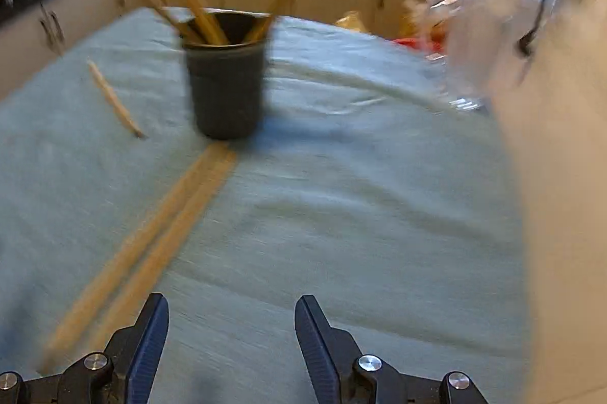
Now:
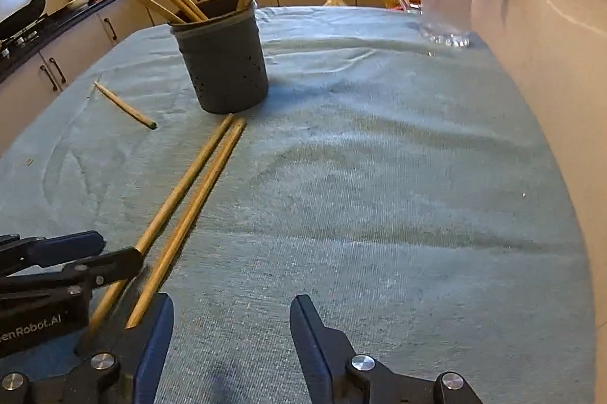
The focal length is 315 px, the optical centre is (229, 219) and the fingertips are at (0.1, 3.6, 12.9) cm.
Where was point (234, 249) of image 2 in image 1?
[202, 301]
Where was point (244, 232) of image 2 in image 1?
[214, 285]
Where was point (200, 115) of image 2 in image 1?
[190, 136]
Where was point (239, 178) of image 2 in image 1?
[219, 223]
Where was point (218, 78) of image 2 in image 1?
[216, 106]
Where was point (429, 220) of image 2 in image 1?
[396, 307]
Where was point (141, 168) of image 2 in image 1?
[120, 184]
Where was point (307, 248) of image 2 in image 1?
[272, 315]
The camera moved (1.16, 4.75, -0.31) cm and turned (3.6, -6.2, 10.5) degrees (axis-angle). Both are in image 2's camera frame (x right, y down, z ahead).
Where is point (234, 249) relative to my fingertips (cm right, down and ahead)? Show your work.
Same point in image 1: (202, 301)
Lens distortion: small
Without the rotation = (202, 301) rotated by (-3.6, 6.2, -10.5) degrees = (253, 323)
Parallax in y = 323 − 249 = 74 px
Pixels from centre = 323 − 219 = 104 px
Depth = (focal length × move down − pixels from centre × move ahead) ÷ parallax = (315 × 4.75 − 104 × (-0.31)) ÷ 74 = (1496.25 − (-32.24)) ÷ 74 = 1528.49 ÷ 74 = 20.7 cm
Right of the camera = (x − centre x) × depth ÷ focal length = (234 − 229) × 20.7 ÷ 315 = 0.3 cm
Down from the camera = (y − centre y) × depth ÷ focal length = (249 − 219) × 20.7 ÷ 315 = 2.0 cm
From the fingertips = (right, down, depth) − fingertips = (0.3, 2.0, 20.7) − (0.1, 3.6, 12.9) = (0.2, -1.6, 7.8) cm
Between the fingers? no
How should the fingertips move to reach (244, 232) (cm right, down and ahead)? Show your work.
Same point in image 1: (214, 285)
Lens distortion: small
Without the rotation = (214, 285) rotated by (-3.6, 6.2, -10.5) degrees = (262, 305)
Parallax in y = 305 − 232 = 73 px
Pixels from centre = 305 − 219 = 86 px
Depth = (focal length × move down − pixels from centre × move ahead) ÷ parallax = (315 × 4.75 − 86 × (-0.31)) ÷ 73 = (1496.25 − (-26.66)) ÷ 73 = 1522.91 ÷ 73 = 20.9 cm
Right of the camera = (x − centre x) × depth ÷ focal length = (244 − 229) × 20.9 ÷ 315 = 1.0 cm
Down from the camera = (y − centre y) × depth ÷ focal length = (232 − 219) × 20.9 ÷ 315 = 0.9 cm
From the fingertips = (right, down, depth) − fingertips = (1.0, 0.9, 20.9) − (0.1, 3.6, 12.9) = (0.9, -2.7, 8.0) cm
Between the fingers? no
